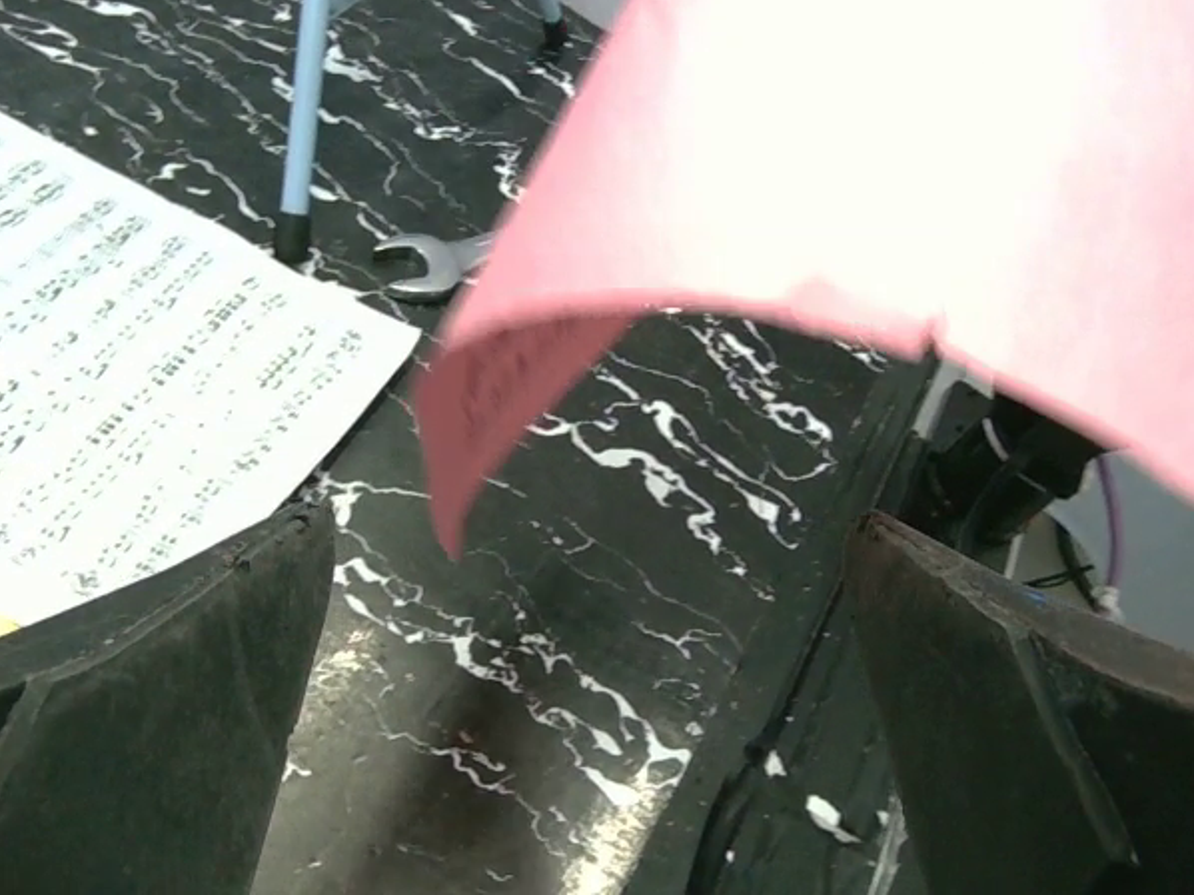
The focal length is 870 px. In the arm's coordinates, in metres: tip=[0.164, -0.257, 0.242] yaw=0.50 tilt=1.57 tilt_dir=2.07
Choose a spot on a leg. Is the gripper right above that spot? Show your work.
Leg: at (294, 256)
Where the gripper would land: (381, 845)
Gap right in the picture ≈ -0.093 m
Gap up in the picture ≈ 0.276 m
Picture right, in the arm's axes = (cos(yaw), sin(yaw)) = (cos(0.50), sin(0.50)) = (0.878, 0.479)
Picture up, in the arm's axes = (-sin(yaw), cos(yaw)) = (-0.479, 0.878)
Move = gap right × picture right + gap up × picture up = -0.093 × (0.878, 0.479) + 0.276 × (-0.479, 0.878) = (-0.214, 0.198) m
Goal = tip + move = (0.164, -0.257) + (-0.214, 0.198) = (-0.050, -0.059) m
Distance to move = √((-0.214)² + 0.198²) = 0.292 m
Lined up (within 0.02 m)? 0.292 ≥ 0.02, so no
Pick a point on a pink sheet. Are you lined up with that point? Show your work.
Pink sheet: at (781, 156)
Where the gripper would land: (381, 845)
Gap right in the picture ≈ 0.009 m
Gap up in the picture ≈ 0.031 m
Picture right, in the arm's axes = (cos(yaw), sin(yaw)) = (cos(0.50), sin(0.50)) = (0.878, 0.479)
Picture up, in the arm's axes = (-sin(yaw), cos(yaw)) = (-0.479, 0.878)
Move = gap right × picture right + gap up × picture up = 0.009 × (0.878, 0.479) + 0.031 × (-0.479, 0.878) = (-0.007, 0.032) m
Goal = tip + move = (0.164, -0.257) + (-0.007, 0.032) = (0.157, -0.225) m
Distance to move = √((-0.007)² + 0.032²) = 0.033 m
Lined up (within 0.02 m)? 0.033 ≥ 0.02, so no
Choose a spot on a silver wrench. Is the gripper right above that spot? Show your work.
Silver wrench: at (454, 256)
Where the gripper would land: (381, 845)
Gap right in the picture ≈ -0.011 m, ignoring height (the point only appears right of the landing spot because of the viewpoint)
Gap up in the picture ≈ 0.309 m
Picture right, in the arm's axes = (cos(yaw), sin(yaw)) = (cos(0.50), sin(0.50)) = (0.878, 0.479)
Picture up, in the arm's axes = (-sin(yaw), cos(yaw)) = (-0.479, 0.878)
Move = gap right × picture right + gap up × picture up = -0.011 × (0.878, 0.479) + 0.309 × (-0.479, 0.878) = (-0.158, 0.266) m
Goal = tip + move = (0.164, -0.257) + (-0.158, 0.266) = (0.006, 0.009) m
Distance to move = √((-0.158)² + 0.266²) = 0.309 m
Lined up (within 0.02 m)? 0.309 ≥ 0.02, so no
